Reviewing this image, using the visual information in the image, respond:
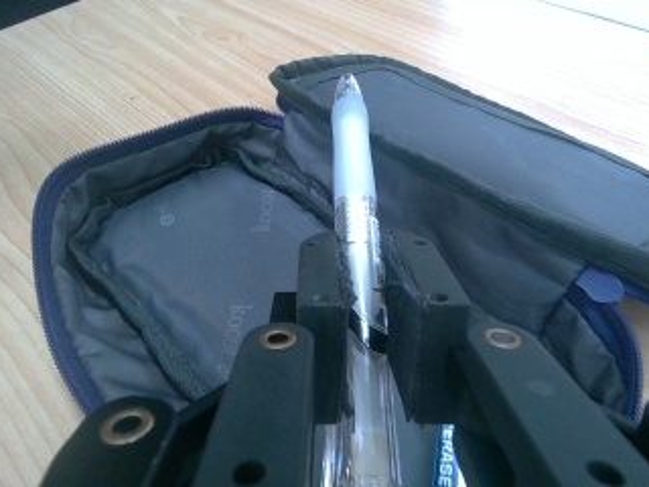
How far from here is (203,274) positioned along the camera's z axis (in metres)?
0.19

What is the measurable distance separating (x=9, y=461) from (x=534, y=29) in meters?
0.39

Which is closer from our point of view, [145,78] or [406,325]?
[406,325]

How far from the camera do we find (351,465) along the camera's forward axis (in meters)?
0.08

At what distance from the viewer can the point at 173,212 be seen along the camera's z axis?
20.8 cm

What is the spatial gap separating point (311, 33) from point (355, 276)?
29.6cm

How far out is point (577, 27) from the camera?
1.054ft

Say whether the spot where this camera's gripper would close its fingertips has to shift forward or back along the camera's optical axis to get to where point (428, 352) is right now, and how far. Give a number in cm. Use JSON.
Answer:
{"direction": "back", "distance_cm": 4.0}

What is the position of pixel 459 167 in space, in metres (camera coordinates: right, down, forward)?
(0.052, -0.029, 0.170)

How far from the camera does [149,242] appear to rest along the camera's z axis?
0.20m

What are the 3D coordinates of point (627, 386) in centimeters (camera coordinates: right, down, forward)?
(8.5, 4.0, 12.3)

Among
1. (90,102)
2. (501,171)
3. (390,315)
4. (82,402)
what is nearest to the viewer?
(390,315)

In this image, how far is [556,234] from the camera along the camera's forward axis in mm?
147

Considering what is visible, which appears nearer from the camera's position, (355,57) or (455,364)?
(455,364)

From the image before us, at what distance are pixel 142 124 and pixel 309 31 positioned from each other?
0.489ft

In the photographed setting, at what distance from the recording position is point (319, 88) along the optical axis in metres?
0.23

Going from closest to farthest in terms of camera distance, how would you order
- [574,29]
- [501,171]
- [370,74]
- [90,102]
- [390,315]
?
[390,315]
[501,171]
[370,74]
[90,102]
[574,29]

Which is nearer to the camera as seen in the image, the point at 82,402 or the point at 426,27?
the point at 82,402

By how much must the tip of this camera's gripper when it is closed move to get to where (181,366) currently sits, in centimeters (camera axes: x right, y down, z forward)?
(-6.0, 3.7, 4.4)

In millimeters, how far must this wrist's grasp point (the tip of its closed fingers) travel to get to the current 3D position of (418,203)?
84

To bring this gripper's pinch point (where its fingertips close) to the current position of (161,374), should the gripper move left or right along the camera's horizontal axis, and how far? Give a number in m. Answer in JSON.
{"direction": "left", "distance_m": 0.067}

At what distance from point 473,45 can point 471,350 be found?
304mm

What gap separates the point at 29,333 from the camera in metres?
0.19

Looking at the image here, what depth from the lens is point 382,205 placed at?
0.653 ft

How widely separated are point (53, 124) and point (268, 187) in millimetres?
165

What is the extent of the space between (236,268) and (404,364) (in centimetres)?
12.6

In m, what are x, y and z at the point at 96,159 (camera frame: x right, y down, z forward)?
(-0.096, -0.035, 0.185)
